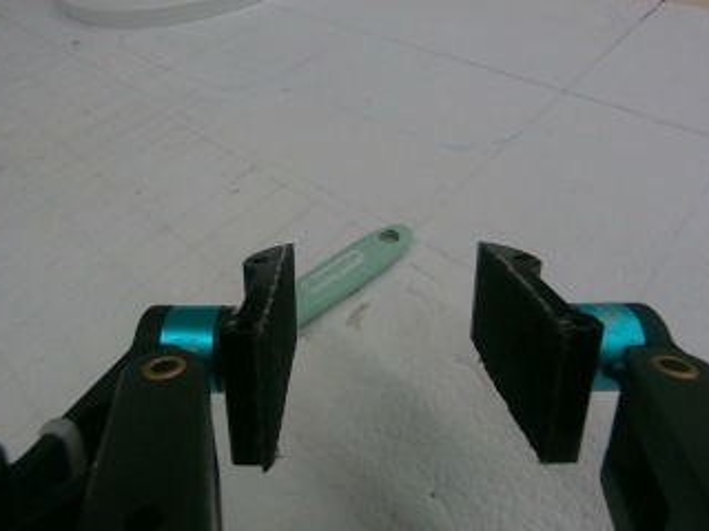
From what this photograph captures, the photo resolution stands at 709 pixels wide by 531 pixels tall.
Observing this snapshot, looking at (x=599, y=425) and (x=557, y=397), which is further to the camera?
(x=599, y=425)

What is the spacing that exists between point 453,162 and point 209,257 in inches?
4.25

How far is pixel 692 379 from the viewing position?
0.07 m

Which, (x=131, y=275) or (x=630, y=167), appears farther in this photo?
(x=630, y=167)

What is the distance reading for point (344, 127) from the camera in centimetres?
23.0

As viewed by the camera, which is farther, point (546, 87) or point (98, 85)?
point (98, 85)

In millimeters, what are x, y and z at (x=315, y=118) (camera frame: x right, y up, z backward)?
(-19, 73, -238)

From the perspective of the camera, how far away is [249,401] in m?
0.07

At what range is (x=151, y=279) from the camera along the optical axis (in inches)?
6.82

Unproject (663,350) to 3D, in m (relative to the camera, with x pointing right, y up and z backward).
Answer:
(0.045, -0.012, -0.072)

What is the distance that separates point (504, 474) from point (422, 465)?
2.0cm

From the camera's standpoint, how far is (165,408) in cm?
5.9

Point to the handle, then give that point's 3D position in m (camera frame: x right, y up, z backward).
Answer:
[355,268], at (0.000, -0.001, -0.163)

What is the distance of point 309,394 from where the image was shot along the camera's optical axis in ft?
0.46

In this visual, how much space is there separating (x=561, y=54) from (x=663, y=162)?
0.10 m

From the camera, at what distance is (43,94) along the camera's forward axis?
278 millimetres

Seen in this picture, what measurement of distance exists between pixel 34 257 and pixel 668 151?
0.26 m

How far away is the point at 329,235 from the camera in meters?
0.18
